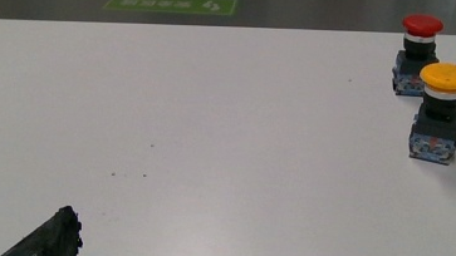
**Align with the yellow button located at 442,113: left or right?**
right

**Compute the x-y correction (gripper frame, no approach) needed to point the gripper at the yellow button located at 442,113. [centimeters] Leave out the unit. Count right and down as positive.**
14.6, 12.0

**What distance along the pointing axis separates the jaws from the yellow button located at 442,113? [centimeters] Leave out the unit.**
25.2

